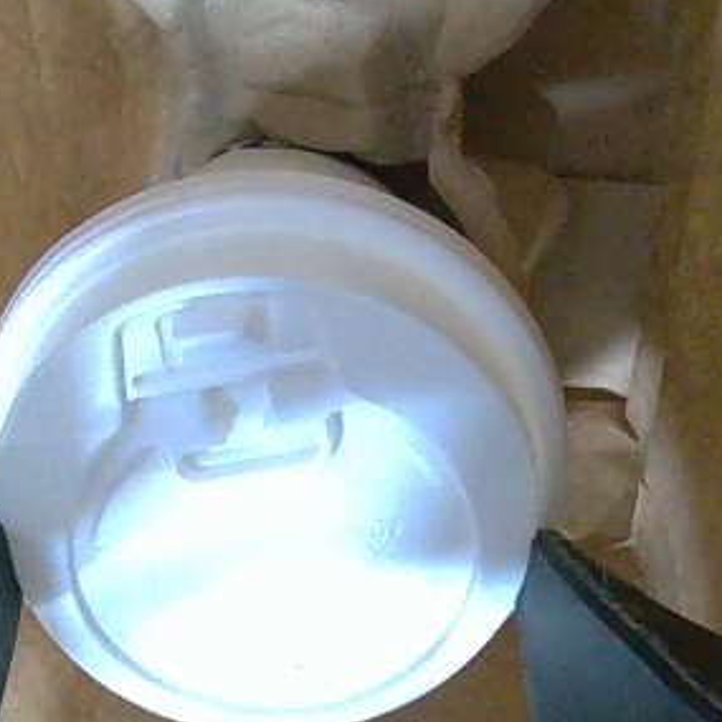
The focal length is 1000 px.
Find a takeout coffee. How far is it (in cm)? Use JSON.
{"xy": [267, 510], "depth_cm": 13.3}
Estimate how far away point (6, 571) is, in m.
0.140
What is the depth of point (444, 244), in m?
0.130
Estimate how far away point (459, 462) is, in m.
0.129
